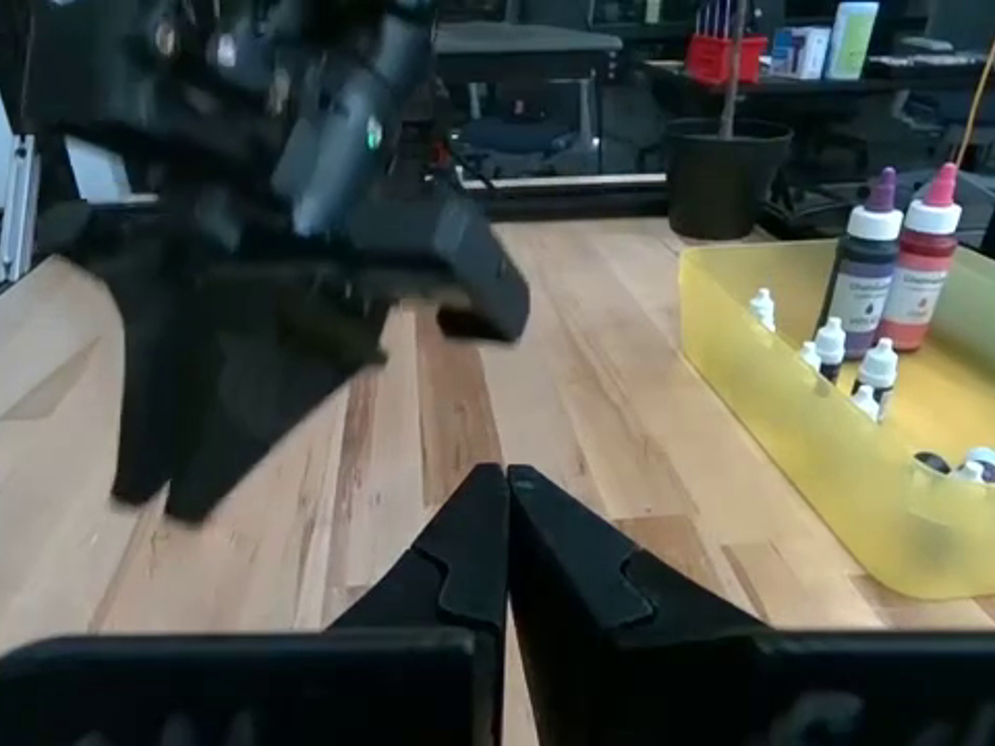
if the hand moves 16 centimeters straight ahead, does it still fall short of the label near (917, 282)
Write 1 for yes and 0 for no.
=> 1
How far must I translate sideways so my jaws align with the small bottle near (875, 376) (cm)?
=> 22.7 centimeters right
depth of the small bottle near (875, 376)
[cm]
=> 36.8 centimeters
The label near (917, 282), relative to the gripper: left side or right side?
=> right
